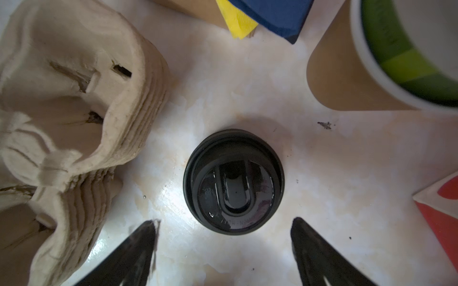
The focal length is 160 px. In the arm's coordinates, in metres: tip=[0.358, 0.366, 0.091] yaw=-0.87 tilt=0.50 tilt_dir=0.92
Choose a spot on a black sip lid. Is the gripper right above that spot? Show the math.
Black sip lid: at (234, 177)
Spot straight below the gripper: (225, 204)
Offset right in the image ≈ 0.007 m
Offset up in the image ≈ 0.021 m
Image right, in the arm's axes = (cos(yaw), sin(yaw)) = (cos(-0.87), sin(-0.87)) = (0.645, -0.764)
Image up, in the arm's axes = (-sin(yaw), cos(yaw)) = (0.764, 0.645)
Move = offset right × image right + offset up × image up = 0.007 × (0.645, -0.764) + 0.021 × (0.764, 0.645) = (0.021, 0.008) m
Goal = tip + move = (0.358, 0.366) + (0.021, 0.008) = (0.379, 0.374) m
Length of the move = √(0.021² + 0.008²) = 0.022 m
Lined up (within 0.02 m)? 0.022 ≥ 0.02, so no
